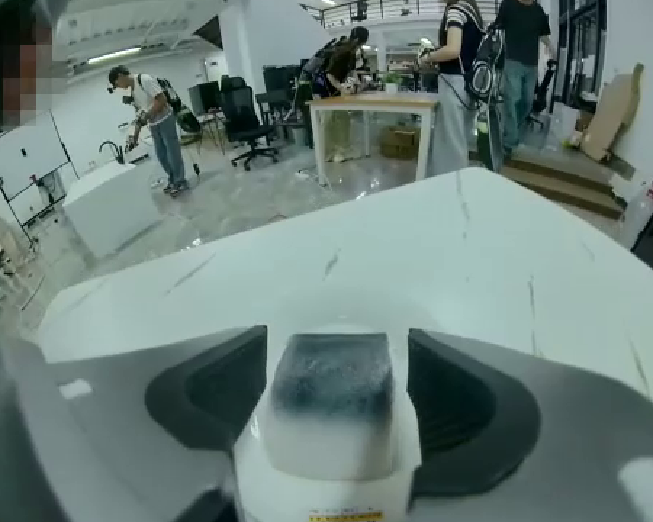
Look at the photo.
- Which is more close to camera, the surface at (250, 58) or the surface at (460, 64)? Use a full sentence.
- Between the surface at (250, 58) and the surface at (460, 64), the one more in the foreground is the surface at (460, 64).
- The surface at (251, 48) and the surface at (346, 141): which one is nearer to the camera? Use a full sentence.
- Out of the surface at (251, 48) and the surface at (346, 141), closest to the camera is the surface at (346, 141).
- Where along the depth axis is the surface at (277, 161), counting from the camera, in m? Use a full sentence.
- In camera coordinates, the surface at (277, 161) has a depth of 2.67 meters.
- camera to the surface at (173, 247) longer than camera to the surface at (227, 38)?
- nope
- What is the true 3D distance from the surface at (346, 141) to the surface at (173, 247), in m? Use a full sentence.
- Measured in 3D, the distance from the surface at (346, 141) to the surface at (173, 247) is 2.06 meters.
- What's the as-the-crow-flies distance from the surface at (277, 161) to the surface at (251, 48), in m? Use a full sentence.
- The Euclidean distance from the surface at (277, 161) to the surface at (251, 48) measures 2.55 meters.
